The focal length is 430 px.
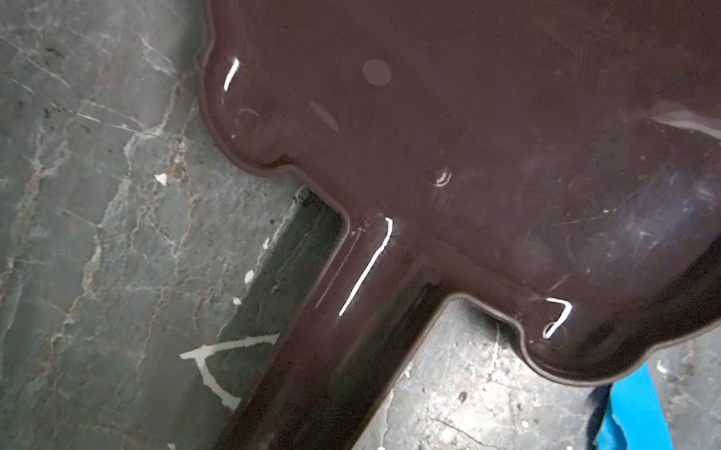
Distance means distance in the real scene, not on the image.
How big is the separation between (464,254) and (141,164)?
0.09 metres

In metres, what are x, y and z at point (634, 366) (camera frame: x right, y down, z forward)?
(0.072, 0.036, 0.125)

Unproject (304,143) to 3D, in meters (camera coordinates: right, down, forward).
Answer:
(-0.016, -0.020, 0.114)

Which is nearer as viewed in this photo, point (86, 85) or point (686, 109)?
point (86, 85)

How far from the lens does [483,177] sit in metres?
0.12

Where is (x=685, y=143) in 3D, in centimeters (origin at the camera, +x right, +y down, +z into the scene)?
(8.5, -2.0, 13.1)

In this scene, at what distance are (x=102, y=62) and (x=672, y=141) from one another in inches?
6.10

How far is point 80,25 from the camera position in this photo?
106 mm

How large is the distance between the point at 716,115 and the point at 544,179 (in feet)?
0.16

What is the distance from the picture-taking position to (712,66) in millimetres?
131

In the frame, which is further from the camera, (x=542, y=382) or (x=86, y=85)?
(x=542, y=382)

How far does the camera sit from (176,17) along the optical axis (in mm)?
110

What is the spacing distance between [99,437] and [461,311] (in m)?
0.11

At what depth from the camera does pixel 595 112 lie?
0.415 ft

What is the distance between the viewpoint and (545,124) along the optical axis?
12.4 centimetres

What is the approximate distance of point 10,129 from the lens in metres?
0.10

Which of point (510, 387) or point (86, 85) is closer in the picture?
point (86, 85)

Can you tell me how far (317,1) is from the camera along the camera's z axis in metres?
0.11

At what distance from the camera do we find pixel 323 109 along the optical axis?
0.12 m

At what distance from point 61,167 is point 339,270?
3.16 inches

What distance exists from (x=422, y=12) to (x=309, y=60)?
3.2 centimetres
